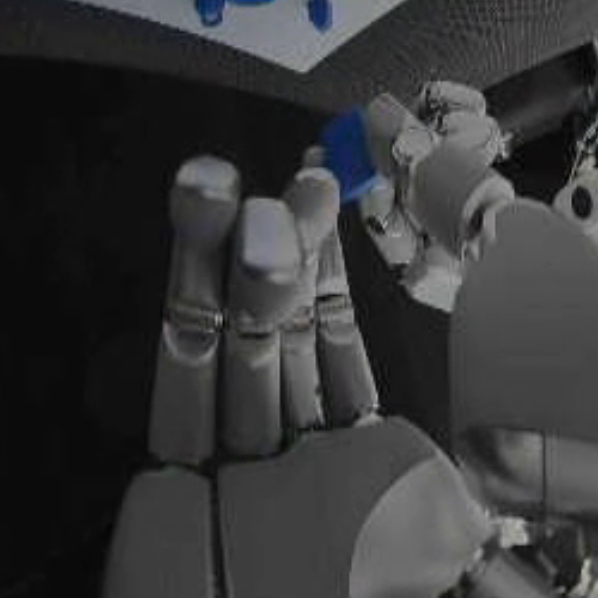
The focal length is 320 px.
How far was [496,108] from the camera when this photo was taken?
41.74 inches

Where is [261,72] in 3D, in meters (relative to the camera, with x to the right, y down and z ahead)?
(-0.048, -0.193, 0.318)

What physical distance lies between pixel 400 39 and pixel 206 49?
8.79 inches

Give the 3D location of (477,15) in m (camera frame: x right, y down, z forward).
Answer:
(0.201, -0.271, 0.279)

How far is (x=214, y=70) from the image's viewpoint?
11.23 inches

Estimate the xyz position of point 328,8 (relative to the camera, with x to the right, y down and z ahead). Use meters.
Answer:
(0.015, -0.182, 0.212)

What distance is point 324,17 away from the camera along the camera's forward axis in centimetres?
21.4

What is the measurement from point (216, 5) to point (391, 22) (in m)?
0.197

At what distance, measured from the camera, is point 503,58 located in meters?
0.404

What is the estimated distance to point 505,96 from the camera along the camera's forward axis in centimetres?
104.2

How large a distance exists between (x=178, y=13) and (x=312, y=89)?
0.230 meters

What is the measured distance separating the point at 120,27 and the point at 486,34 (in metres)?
0.435

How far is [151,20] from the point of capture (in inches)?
7.61

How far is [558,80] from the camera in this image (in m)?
0.912

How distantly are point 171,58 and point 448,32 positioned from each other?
0.321 metres

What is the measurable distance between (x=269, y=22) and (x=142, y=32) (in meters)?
0.106

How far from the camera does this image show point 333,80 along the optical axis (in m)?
0.376

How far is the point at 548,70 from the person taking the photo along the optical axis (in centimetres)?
91.9
